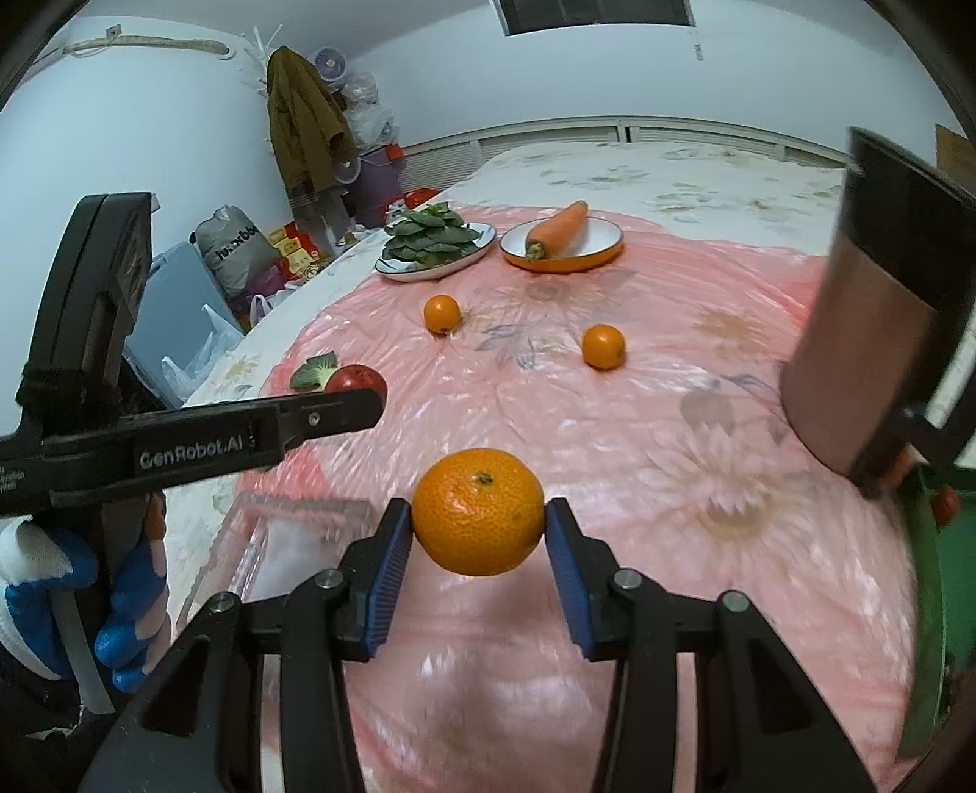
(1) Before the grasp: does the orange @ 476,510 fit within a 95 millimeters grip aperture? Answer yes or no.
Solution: Yes
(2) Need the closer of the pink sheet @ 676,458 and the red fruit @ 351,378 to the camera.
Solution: The red fruit is closer to the camera.
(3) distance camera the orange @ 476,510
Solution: About 10.6 centimeters.
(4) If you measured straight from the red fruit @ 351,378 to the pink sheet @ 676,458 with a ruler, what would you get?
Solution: roughly 20.2 centimeters
